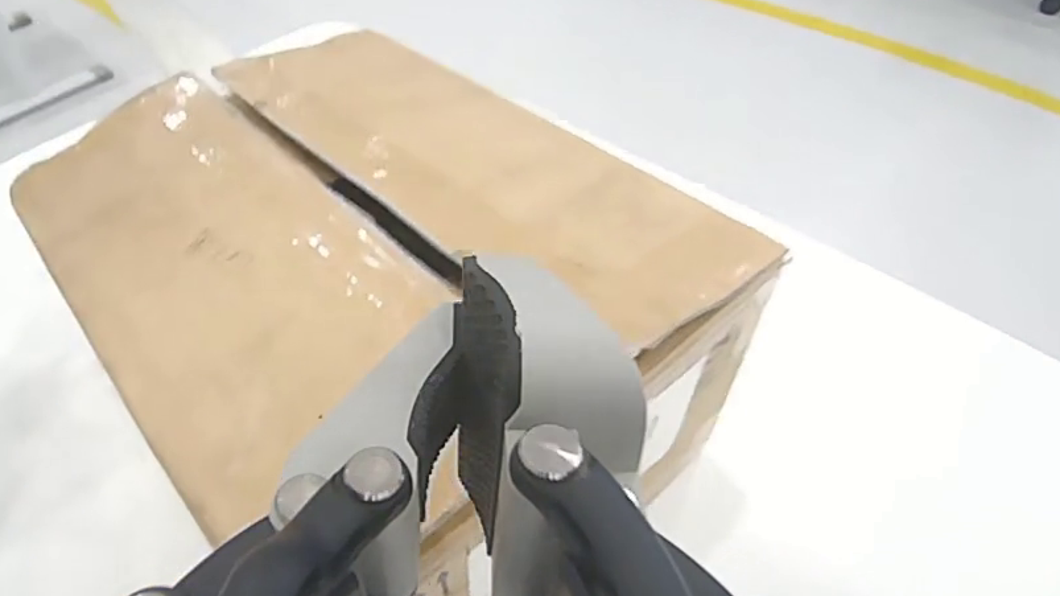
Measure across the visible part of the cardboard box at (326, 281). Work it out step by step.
Real size ≈ 29.9 cm
Edge pixels: (71, 306), (770, 239)
Size in the image = sqrt((770 - 71)^2 + (306 - 239)^2) = 702 px
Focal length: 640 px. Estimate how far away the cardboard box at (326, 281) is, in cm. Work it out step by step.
Distance = focal length * real size / size in the image = 640 * 29.9 / 702 = 27.3 cm
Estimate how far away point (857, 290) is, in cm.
44.9
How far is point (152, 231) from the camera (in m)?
0.294
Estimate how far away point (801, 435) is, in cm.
38.3
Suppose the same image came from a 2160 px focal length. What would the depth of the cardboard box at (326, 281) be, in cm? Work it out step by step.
Distance = focal length * real size / size in the image = 2160 * 29.9 / 702 = 92.0 cm
